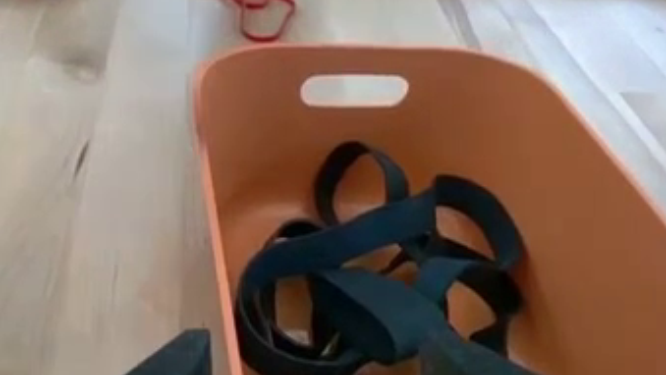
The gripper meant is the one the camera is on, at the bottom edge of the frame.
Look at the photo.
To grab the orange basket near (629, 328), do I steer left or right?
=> right
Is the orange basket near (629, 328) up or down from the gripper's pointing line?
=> It's down in the gripper's frame.
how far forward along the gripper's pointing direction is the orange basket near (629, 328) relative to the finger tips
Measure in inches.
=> 3.7in ahead.
